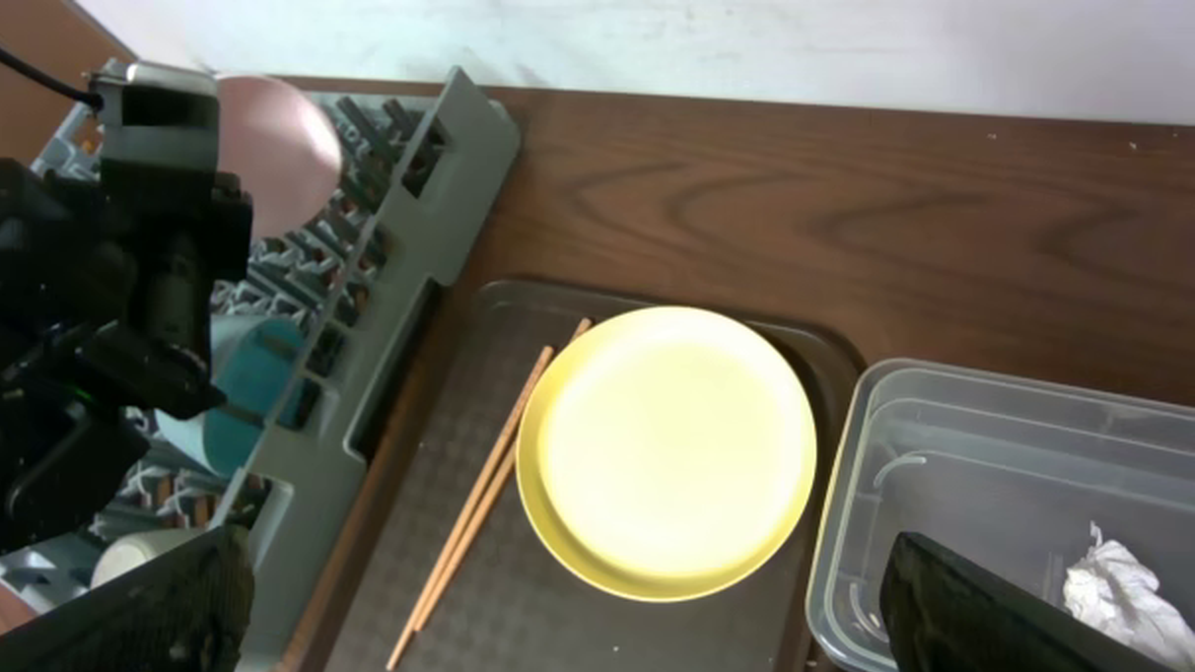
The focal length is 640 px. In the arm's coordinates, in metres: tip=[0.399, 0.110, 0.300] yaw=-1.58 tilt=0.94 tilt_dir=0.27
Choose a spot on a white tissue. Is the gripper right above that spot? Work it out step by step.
White tissue: at (1113, 602)
Spot straight below the gripper: (756, 645)
Offset right in the image: about 0.163 m
Offset up in the image: about 0.016 m
Image right, in the arm's axes = (cos(yaw), sin(yaw)) = (cos(-1.58), sin(-1.58)) = (-0.009, -1.000)
Image up, in the arm's axes = (-sin(yaw), cos(yaw)) = (1.000, -0.009)
Move = offset right * image right + offset up * image up = 0.163 * (-0.009, -1.000) + 0.016 * (1.000, -0.009) = (0.015, -0.163) m
Target = tip + move = (0.399, 0.110) + (0.015, -0.163) = (0.414, -0.053) m
Length of the move = sqrt(0.015^2 + (-0.163)^2) = 0.164 m
Lined up (within 0.02 m)? 0.164 >= 0.02, so no
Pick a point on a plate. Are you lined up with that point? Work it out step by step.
Plate: at (667, 456)
Spot straight below the gripper: (756, 645)
Offset right in the image: about -0.040 m
Offset up in the image: about 0.112 m
Image right, in the arm's axes = (cos(yaw), sin(yaw)) = (cos(-1.58), sin(-1.58)) = (-0.009, -1.000)
Image up, in the arm's axes = (-sin(yaw), cos(yaw)) = (1.000, -0.009)
Move = offset right * image right + offset up * image up = -0.040 * (-0.009, -1.000) + 0.112 * (1.000, -0.009) = (0.112, 0.039) m
Target = tip + move = (0.399, 0.110) + (0.112, 0.039) = (0.511, 0.149) m
Length of the move = sqrt(0.112^2 + 0.039^2) = 0.119 m
Lined up (within 0.02 m)? 0.119 >= 0.02, so no
